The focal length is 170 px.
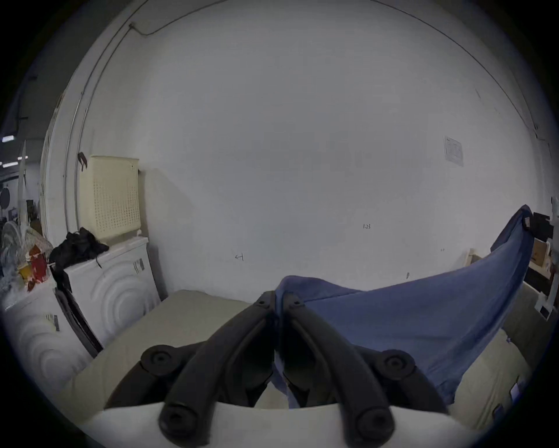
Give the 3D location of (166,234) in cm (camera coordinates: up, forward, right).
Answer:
(-6.2, 88.4, -71.8)

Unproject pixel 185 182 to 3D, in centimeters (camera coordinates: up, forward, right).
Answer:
(23.8, 80.7, -52.3)

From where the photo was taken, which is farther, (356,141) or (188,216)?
(188,216)

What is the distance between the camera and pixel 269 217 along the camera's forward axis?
78.3 centimetres

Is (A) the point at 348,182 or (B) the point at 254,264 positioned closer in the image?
(A) the point at 348,182

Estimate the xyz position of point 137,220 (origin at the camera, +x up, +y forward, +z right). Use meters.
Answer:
(0.026, 0.781, -0.891)

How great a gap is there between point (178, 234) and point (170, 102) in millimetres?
878

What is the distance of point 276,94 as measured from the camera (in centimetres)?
66.2

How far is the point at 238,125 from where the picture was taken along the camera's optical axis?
2.350 ft

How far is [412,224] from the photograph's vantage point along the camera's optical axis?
69.5 cm

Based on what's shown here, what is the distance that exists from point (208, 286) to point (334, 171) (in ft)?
3.121

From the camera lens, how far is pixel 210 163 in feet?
2.525

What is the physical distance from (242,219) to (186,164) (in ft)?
1.505

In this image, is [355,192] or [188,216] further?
[188,216]

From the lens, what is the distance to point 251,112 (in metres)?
0.695

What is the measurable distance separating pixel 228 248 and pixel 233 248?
0.030m

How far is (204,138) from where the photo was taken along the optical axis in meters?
0.748

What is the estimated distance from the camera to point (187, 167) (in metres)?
0.790

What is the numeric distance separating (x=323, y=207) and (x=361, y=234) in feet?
0.757

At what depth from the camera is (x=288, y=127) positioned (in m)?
0.691

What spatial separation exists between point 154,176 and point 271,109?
2.663 ft
